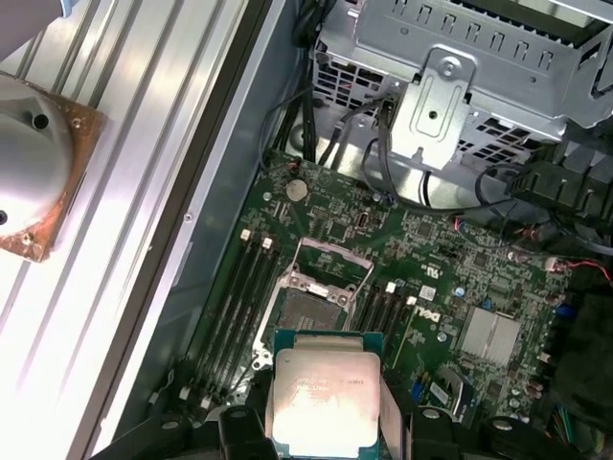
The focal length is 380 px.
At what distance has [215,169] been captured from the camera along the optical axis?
0.202 metres

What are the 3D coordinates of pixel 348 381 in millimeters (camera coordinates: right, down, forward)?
(17, 58, 148)

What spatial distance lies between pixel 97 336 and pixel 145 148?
19.1 centimetres

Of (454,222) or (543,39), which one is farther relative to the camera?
(454,222)

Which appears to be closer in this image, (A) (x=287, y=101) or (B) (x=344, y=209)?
(A) (x=287, y=101)

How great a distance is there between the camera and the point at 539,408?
13.08 inches

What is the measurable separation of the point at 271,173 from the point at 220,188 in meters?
0.110

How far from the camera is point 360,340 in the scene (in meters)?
0.167

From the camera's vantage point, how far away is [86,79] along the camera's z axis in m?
0.377

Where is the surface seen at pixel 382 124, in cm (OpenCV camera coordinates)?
(5.8, -8.2, 28.3)

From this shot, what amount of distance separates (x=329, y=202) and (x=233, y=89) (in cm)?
16.7

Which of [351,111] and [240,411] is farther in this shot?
[351,111]

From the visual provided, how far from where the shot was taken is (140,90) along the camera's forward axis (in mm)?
378

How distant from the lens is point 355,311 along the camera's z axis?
0.344 metres

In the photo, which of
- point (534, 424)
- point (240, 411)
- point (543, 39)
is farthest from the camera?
point (534, 424)

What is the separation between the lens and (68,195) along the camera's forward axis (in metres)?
0.364

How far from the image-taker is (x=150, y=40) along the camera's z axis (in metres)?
0.381

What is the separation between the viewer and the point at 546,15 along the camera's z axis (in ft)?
0.895

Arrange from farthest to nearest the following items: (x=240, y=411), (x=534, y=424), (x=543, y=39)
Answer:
(x=534, y=424) → (x=543, y=39) → (x=240, y=411)

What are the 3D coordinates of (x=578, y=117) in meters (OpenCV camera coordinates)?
(0.176, -0.075, 0.241)

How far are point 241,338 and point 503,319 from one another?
0.236m

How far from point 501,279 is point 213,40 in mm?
365

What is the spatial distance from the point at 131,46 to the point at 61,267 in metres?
0.231
